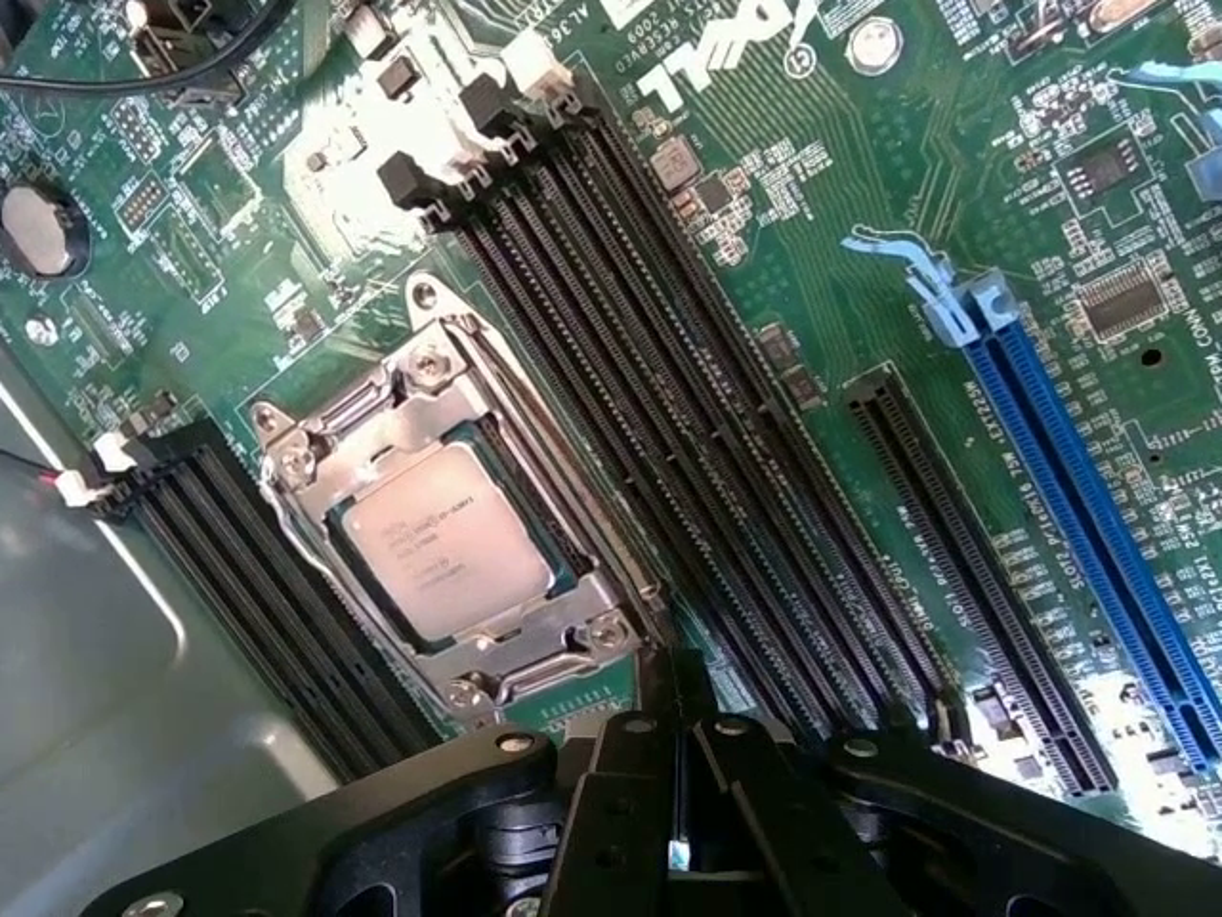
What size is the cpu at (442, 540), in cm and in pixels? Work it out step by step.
Actual size ~ 4.0 cm
Edge pixels: (396, 473), (495, 616)
Apparent size = sqrt((495 - 396)**2 + (616 - 473)**2) = 174 px
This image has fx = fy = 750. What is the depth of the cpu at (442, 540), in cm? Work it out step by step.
Distance = focal length * actual size / apparent size = 750 * 4.0 / 174 = 17.2 cm
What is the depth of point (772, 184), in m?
0.130
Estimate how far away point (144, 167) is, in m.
0.169
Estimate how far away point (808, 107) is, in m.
0.124
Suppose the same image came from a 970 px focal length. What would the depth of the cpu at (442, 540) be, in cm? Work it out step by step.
Distance = focal length * actual size / apparent size = 970 * 4.0 / 174 = 22.3 cm
